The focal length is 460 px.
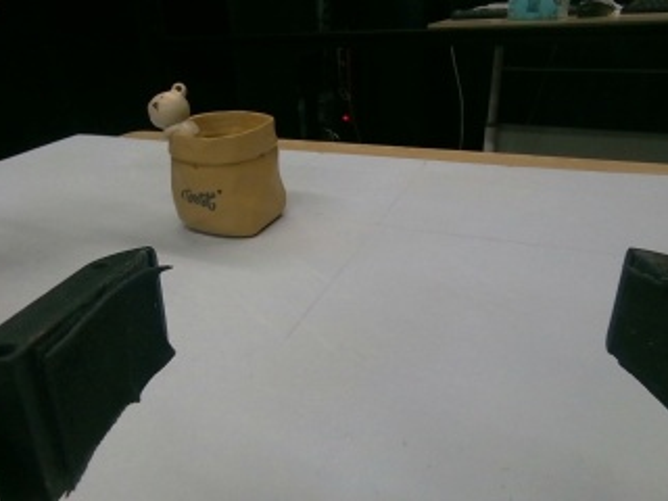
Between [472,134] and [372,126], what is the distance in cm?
47.8

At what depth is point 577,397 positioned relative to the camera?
18.7 centimetres

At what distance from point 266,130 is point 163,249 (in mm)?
114

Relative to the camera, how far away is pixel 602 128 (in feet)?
5.06

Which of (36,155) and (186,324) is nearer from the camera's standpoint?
(186,324)

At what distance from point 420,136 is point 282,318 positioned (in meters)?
1.61

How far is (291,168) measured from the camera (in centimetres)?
46.6

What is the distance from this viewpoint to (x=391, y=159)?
0.46 m

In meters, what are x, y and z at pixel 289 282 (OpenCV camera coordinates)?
(-0.027, 0.020, 0.281)

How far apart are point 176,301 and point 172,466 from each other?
116mm

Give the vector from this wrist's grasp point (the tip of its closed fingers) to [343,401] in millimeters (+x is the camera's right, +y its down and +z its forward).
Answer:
(-8, 59, 85)

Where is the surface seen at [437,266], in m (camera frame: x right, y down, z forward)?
(0.065, 0.010, 0.283)

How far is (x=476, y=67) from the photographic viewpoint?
5.155ft

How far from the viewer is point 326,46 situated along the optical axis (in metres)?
1.18

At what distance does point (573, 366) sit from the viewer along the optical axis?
7.97 inches

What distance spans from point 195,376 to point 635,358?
0.611 feet

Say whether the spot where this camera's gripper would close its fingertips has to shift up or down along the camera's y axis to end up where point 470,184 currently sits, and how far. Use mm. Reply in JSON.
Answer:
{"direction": "up", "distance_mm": 64}

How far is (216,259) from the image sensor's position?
31.3cm

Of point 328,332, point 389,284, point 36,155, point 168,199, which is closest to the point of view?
point 328,332

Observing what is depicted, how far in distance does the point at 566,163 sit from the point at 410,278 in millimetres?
292

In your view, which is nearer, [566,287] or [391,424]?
[391,424]

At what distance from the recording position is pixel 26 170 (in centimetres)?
51.9

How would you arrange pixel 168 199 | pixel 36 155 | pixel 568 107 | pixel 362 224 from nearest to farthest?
pixel 362 224 → pixel 168 199 → pixel 36 155 → pixel 568 107

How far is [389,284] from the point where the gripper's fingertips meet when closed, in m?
0.16

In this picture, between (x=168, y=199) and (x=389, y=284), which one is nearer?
(x=389, y=284)

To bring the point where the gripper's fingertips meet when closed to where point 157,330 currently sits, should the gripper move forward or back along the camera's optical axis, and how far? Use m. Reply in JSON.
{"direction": "back", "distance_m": 0.026}

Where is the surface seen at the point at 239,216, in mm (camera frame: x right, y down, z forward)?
(-67, -25, 325)
